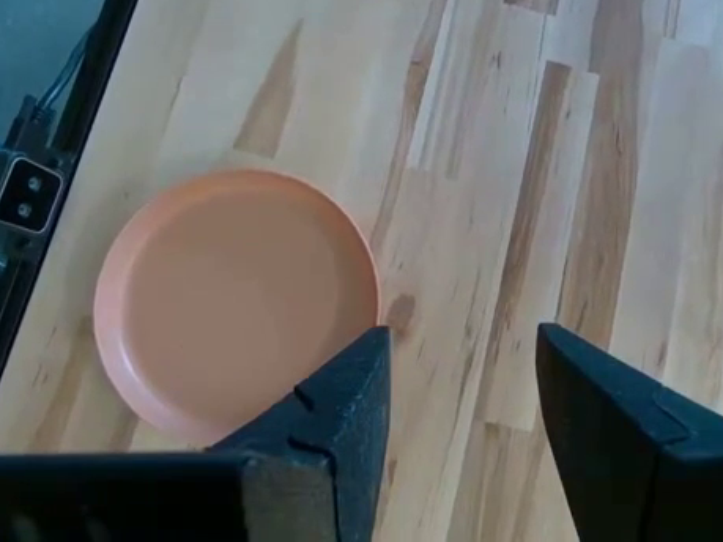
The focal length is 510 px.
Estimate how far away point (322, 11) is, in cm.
39.6
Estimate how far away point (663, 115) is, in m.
0.404
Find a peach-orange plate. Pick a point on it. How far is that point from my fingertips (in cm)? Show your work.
Where the fingertips would meet: pixel (468, 347), depth ≈ 10.9 cm
Peach-orange plate: pixel (237, 292), depth ≈ 35.8 cm
Ahead = object depth - fingertip depth = 35.8 - 10.9 = 24.9 cm
Right of the fingertips ≈ -13.8 cm
Down from the fingertips ≈ 0.4 cm
Straight-line distance = √(ahead² + right² + down²) = √(24.9² + (-13.8)² + 0.4²) = 28.5 cm
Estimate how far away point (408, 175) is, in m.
0.382
